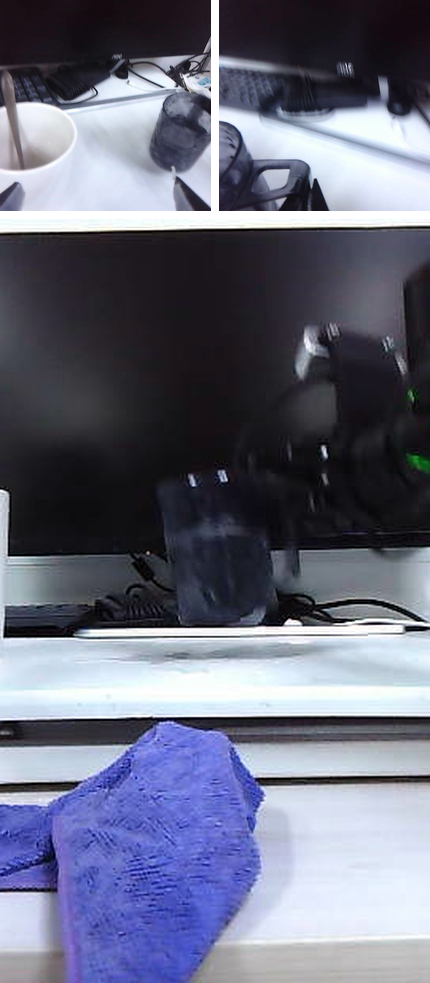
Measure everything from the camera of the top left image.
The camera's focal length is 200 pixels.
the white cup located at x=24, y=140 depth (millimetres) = 229
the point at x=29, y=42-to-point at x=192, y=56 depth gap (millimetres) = 366
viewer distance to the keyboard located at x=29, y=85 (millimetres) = 389
